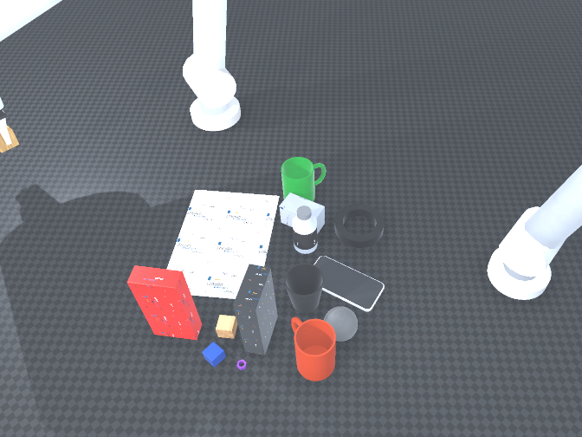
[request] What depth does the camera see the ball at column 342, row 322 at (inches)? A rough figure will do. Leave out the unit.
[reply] 39
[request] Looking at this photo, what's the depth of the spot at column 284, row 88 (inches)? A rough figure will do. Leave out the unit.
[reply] 62
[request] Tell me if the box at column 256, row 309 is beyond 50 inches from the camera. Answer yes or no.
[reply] No.
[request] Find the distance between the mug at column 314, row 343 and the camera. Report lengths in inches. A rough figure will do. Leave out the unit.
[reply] 40
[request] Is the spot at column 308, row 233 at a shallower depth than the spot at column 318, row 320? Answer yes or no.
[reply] No.
